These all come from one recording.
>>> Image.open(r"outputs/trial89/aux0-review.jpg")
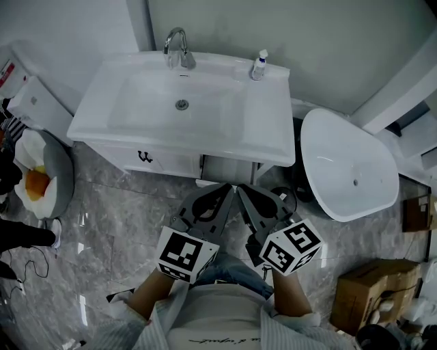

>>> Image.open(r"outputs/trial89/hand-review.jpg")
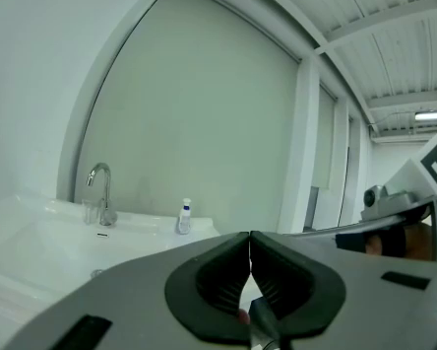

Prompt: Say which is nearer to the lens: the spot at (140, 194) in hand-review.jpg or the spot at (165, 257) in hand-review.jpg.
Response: The spot at (165, 257) in hand-review.jpg

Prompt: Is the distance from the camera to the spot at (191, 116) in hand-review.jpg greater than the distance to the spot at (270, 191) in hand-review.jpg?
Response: No

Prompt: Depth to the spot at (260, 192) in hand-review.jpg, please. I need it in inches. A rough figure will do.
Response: 44 inches

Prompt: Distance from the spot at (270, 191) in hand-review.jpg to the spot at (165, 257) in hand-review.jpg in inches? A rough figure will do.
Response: 46 inches

